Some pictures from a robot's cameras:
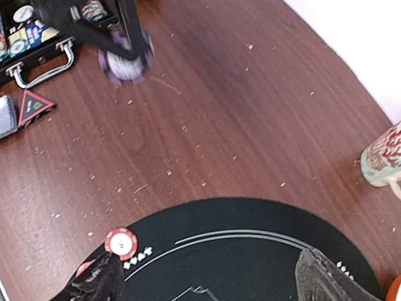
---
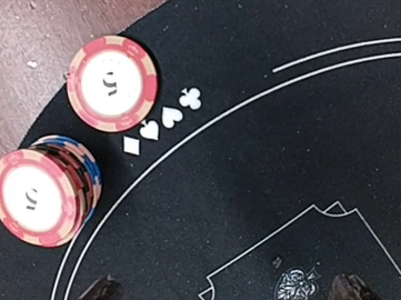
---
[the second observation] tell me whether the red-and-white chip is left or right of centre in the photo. Left
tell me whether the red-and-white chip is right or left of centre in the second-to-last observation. Left
